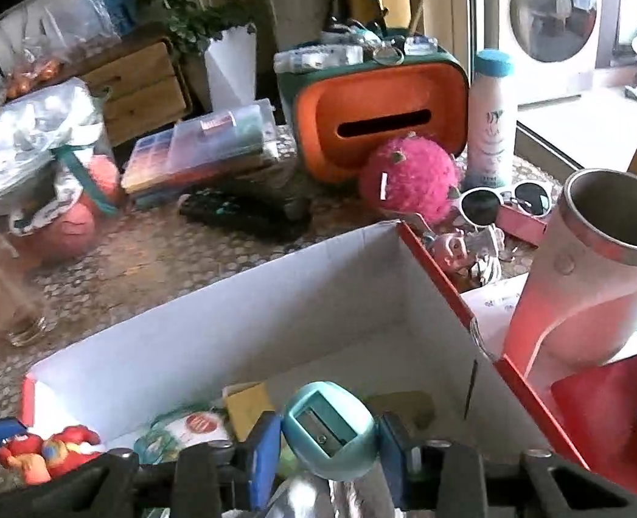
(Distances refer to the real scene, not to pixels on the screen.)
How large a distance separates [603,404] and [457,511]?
274 mm

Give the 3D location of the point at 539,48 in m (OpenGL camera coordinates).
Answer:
(0.871, 0.874, -1.542)

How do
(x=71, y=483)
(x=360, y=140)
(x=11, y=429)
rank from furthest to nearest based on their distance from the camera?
(x=360, y=140), (x=11, y=429), (x=71, y=483)

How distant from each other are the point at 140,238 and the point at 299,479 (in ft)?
1.30

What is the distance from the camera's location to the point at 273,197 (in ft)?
1.53

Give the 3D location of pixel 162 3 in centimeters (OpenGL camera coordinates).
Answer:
(-59.6, 100.1, -148.6)

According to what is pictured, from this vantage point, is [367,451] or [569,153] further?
[569,153]

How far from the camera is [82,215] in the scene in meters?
0.51

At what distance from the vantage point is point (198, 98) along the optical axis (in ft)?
5.61

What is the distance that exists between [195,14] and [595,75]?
5.735ft

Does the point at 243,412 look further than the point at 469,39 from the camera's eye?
No

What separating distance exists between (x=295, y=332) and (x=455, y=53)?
142.4cm

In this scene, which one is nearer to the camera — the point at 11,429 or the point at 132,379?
the point at 11,429

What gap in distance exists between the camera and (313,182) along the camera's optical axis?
49.5 centimetres

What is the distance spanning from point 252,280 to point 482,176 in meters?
0.29

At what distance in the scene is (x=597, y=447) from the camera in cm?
24.3

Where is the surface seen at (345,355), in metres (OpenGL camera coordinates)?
(0.021, -0.076, -0.352)

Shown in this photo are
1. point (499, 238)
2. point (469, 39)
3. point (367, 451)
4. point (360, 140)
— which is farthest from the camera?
point (469, 39)

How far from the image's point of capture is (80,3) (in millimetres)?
1386

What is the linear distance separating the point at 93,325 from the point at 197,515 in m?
0.43

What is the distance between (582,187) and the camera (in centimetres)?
26.8

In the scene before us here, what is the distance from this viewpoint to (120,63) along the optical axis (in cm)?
141.2

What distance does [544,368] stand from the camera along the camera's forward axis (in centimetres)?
30.1
